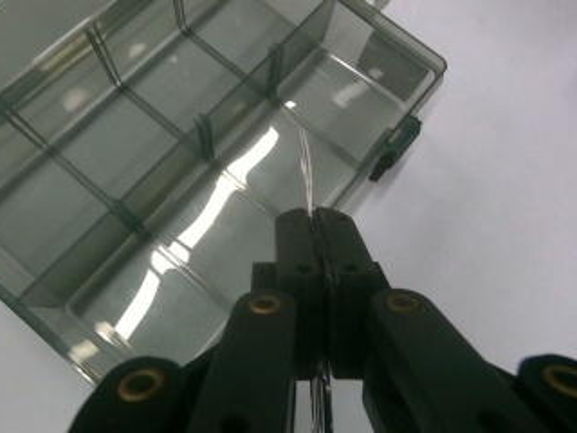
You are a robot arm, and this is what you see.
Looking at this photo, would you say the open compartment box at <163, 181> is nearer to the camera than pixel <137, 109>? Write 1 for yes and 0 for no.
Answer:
1
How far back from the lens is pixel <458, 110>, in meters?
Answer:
about 0.228 meters
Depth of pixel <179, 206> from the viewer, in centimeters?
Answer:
about 18.9 centimeters
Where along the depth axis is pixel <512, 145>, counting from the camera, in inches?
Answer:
about 9.0 inches
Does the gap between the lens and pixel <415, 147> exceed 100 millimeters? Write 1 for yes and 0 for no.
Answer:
1
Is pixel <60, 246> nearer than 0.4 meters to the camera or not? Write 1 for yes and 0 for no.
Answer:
1
